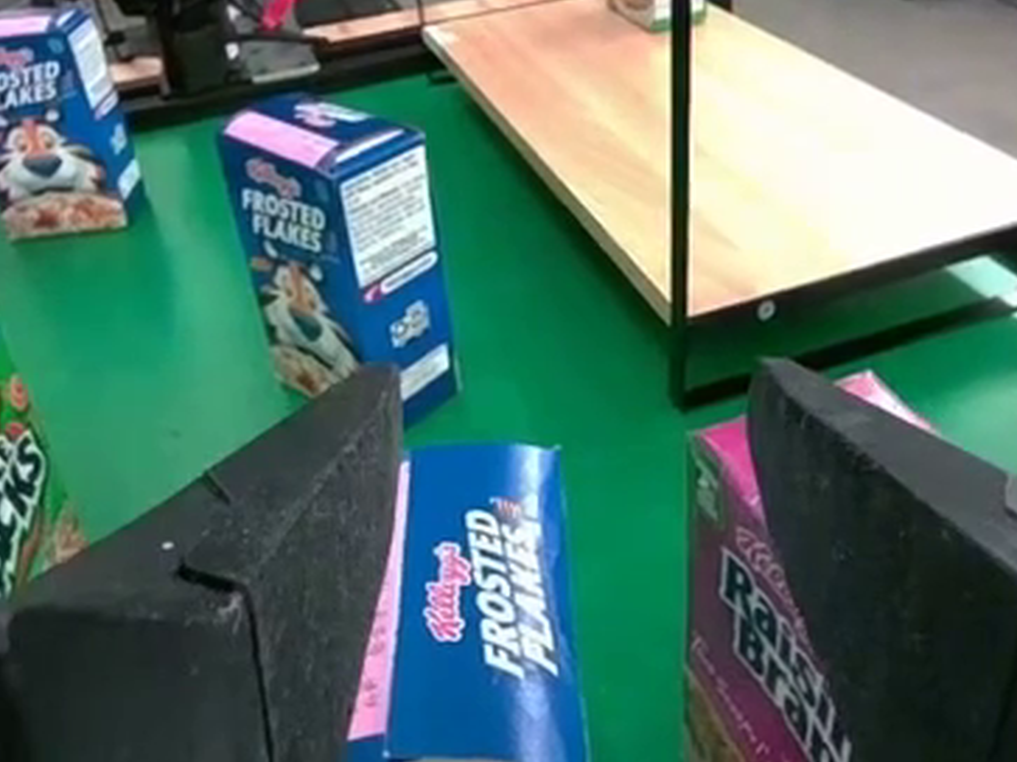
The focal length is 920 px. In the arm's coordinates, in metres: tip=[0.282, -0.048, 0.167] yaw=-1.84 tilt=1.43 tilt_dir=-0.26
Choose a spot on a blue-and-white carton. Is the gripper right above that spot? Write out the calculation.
Blue-and-white carton: at (477, 614)
Spot straight below the gripper: below the picture
Offset right in the picture ≈ -0.020 m
Offset up in the picture ≈ 0.011 m
Picture right, in the arm's axes = (cos(yaw), sin(yaw)) = (cos(-1.84), sin(-1.84)) = (-0.266, -0.964)
Picture up, in the arm's axes = (-sin(yaw), cos(yaw)) = (0.964, -0.266)
Move = offset right × picture right + offset up × picture up = -0.020 × (-0.266, -0.964) + 0.011 × (0.964, -0.266) = (0.016, 0.016) m
New position = tip + move = (0.282, -0.048) + (0.016, 0.016) = (0.298, -0.032) m
Distance to move = √(0.016² + 0.016²) = 0.023 m
Lined up (within 0.02 m)? 0.023 ≥ 0.02, so no
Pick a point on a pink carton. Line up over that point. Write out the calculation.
Pink carton: at (746, 626)
Spot straight below the gripper: below the picture
Offset right in the picture ≈ 0.028 m
Offset up in the picture ≈ 0.036 m
Picture right, in the arm's axes = (cos(yaw), sin(yaw)) = (cos(-1.84), sin(-1.84)) = (-0.266, -0.964)
Picture up, in the arm's axes = (-sin(yaw), cos(yaw)) = (0.964, -0.266)
Move = offset right × picture right + offset up × picture up = 0.028 × (-0.266, -0.964) + 0.036 × (0.964, -0.266) = (0.027, -0.037) m
New position = tip + move = (0.282, -0.048) + (0.027, -0.037) = (0.309, -0.085) m
Distance to move = √(0.027² + (-0.037)²) = 0.046 m
Already lined up (within 0.02 m)? 0.046 ≥ 0.02, so no
